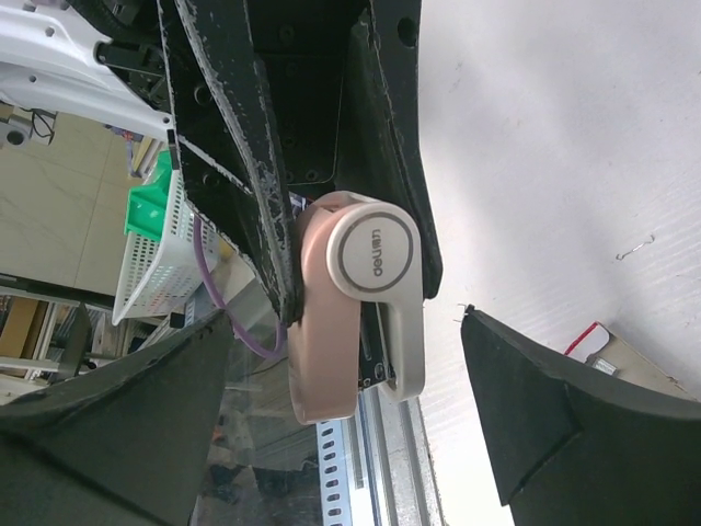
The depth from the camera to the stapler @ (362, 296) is 10.9 cm.
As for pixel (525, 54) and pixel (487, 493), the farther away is pixel (525, 54).
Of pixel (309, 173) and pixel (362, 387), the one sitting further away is pixel (309, 173).
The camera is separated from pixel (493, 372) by 11.8 cm.
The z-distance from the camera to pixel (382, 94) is 12.5 cm.
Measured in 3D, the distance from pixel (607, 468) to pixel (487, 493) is 21.9 cm.
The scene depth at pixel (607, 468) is 6.6 cm.
